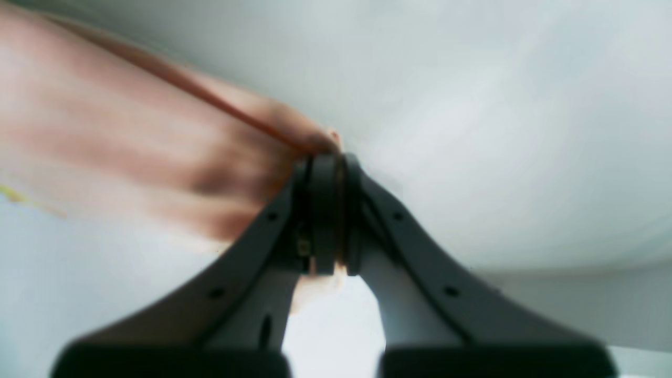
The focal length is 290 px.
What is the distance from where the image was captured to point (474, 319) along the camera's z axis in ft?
0.167

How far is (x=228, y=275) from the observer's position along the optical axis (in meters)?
0.063

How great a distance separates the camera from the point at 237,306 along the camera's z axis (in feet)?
0.180

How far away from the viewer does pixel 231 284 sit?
0.198 feet

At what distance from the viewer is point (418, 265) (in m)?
0.065

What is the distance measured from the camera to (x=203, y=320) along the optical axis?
0.050 metres

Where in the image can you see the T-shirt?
[131,147]

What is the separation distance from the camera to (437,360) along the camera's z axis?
38 mm
